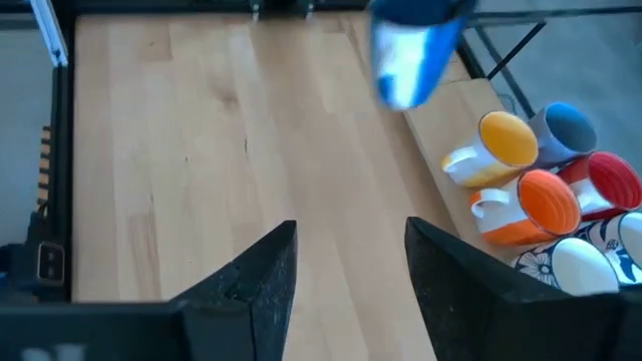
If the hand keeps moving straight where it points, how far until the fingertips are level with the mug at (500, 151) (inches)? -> Roughly 12.4 inches
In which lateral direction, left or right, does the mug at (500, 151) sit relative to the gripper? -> Right
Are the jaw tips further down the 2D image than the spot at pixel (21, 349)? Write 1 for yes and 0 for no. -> 0
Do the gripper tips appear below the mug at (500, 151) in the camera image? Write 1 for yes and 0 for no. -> 1
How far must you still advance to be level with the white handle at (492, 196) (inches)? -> Roughly 10.9 inches
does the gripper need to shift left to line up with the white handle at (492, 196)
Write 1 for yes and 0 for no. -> 0
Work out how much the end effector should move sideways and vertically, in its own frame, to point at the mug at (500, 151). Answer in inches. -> 8.8 inches right and 2.3 inches down
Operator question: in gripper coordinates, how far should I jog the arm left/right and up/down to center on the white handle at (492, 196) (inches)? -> 8.0 inches right and 4.1 inches down
